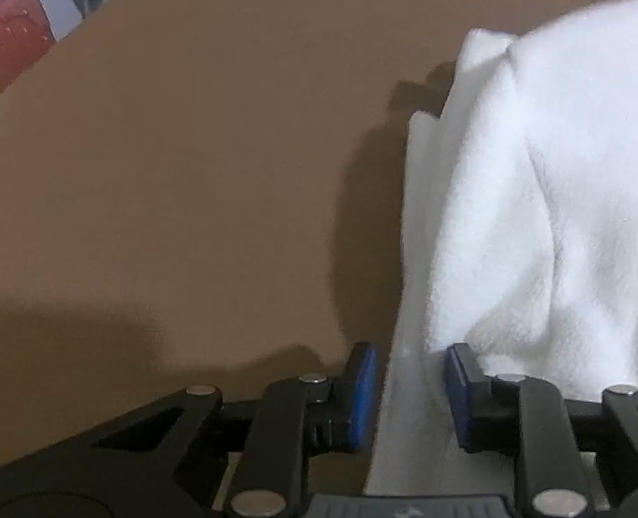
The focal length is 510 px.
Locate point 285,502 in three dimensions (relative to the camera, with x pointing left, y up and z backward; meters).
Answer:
(0.006, -0.034, -0.067)

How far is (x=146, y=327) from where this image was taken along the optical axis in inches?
8.45

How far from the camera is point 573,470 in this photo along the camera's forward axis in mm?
66

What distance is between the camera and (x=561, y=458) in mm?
69

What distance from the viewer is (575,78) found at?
0.569 feet

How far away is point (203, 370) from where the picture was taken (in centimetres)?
19.8

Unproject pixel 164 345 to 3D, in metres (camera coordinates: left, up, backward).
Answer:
(0.065, -0.036, -0.208)

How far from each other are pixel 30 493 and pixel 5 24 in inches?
22.89

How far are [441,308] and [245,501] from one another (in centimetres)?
9.1

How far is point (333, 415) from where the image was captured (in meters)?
0.101

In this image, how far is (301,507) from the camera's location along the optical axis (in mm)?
67

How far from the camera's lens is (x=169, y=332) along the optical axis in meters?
0.211

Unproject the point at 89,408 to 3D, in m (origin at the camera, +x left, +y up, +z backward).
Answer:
(0.099, -0.061, -0.195)

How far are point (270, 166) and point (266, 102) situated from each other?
5.5 centimetres

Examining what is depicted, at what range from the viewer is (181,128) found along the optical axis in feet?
0.951

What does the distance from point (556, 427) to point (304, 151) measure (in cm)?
20.3

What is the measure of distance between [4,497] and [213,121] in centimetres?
25.3
